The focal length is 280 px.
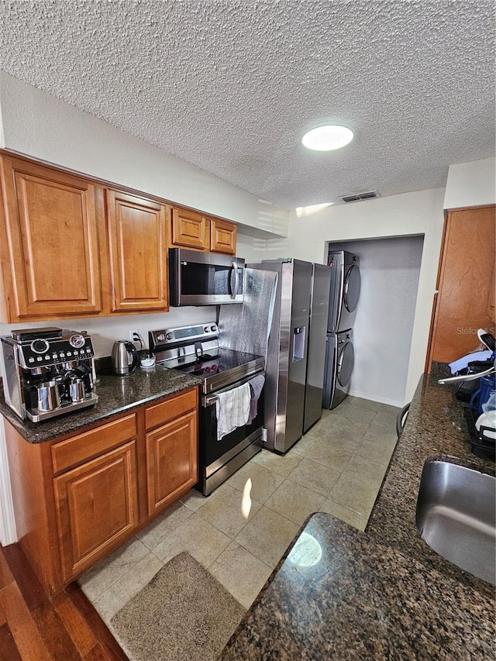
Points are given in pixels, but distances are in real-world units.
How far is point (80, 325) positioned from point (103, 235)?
2.21ft

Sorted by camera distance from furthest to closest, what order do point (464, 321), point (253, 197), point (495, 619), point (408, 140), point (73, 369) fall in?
point (253, 197)
point (464, 321)
point (408, 140)
point (73, 369)
point (495, 619)

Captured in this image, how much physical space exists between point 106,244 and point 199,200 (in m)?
0.86

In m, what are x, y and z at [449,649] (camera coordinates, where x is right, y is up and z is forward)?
(0.31, -0.49, 0.43)

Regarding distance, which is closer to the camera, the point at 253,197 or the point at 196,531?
the point at 196,531

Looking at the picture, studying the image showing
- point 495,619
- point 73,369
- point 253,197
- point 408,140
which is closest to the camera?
point 495,619

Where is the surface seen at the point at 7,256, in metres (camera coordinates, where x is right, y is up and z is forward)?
(-1.16, 0.36, 1.35)

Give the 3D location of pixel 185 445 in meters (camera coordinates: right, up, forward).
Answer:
(-0.43, -0.79, 1.92)

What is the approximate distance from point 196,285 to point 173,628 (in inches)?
77.1

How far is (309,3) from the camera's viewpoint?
933 mm

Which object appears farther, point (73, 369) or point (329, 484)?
point (329, 484)

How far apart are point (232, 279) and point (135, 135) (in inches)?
46.9

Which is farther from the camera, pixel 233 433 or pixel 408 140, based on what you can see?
pixel 233 433

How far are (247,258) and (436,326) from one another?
2.07 metres

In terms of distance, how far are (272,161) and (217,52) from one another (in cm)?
101

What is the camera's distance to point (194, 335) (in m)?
2.64

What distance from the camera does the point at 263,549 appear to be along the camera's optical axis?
5.63 ft

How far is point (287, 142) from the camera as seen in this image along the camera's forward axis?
5.95 ft

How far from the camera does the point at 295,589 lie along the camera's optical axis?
52 cm

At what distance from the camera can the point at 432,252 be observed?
2.63m

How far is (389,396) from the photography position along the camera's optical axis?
3760mm

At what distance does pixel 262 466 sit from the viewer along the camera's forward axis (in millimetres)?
2486

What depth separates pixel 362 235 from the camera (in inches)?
118
